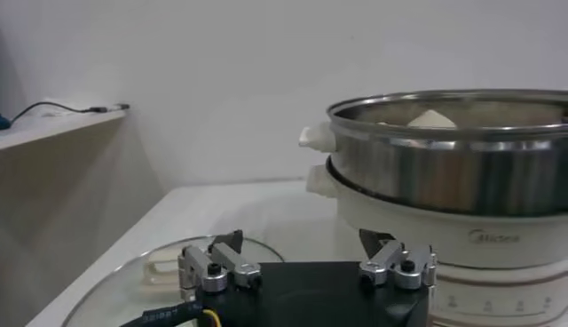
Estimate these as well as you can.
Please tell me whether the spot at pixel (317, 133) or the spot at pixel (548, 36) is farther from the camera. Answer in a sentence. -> That's the spot at pixel (548, 36).
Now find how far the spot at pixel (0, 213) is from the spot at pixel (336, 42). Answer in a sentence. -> I get 109.0 centimeters.
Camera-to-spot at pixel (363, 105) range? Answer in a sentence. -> I'd estimate 45.0 centimeters.
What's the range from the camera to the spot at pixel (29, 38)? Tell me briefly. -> 70.8 centimeters.
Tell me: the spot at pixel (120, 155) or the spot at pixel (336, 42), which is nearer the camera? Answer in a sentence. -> It's the spot at pixel (336, 42).
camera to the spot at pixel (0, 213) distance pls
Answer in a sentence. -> I'd estimate 88.4 centimeters.
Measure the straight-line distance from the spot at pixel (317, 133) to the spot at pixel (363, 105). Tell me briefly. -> Roughly 13.4 centimeters in a straight line.
